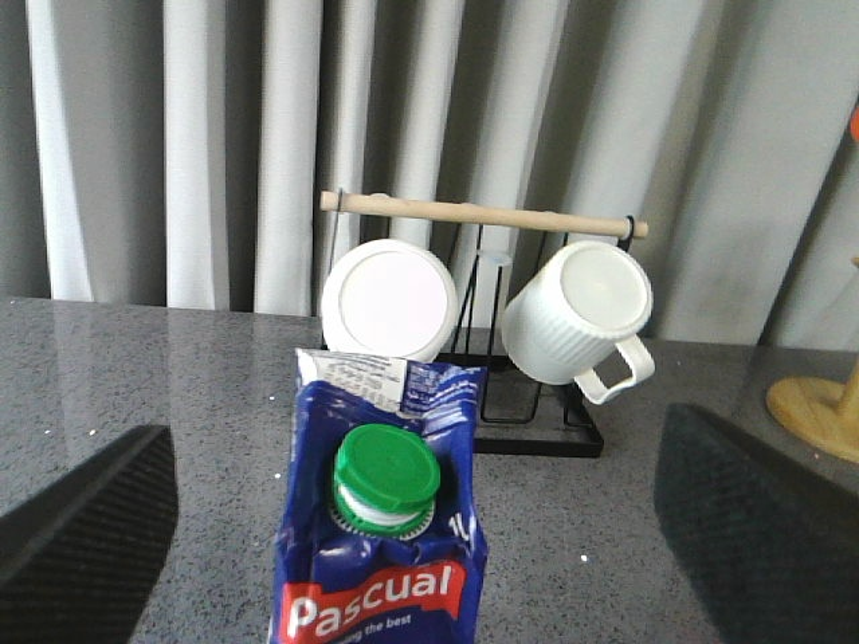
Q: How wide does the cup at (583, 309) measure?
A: About 11.1 cm.
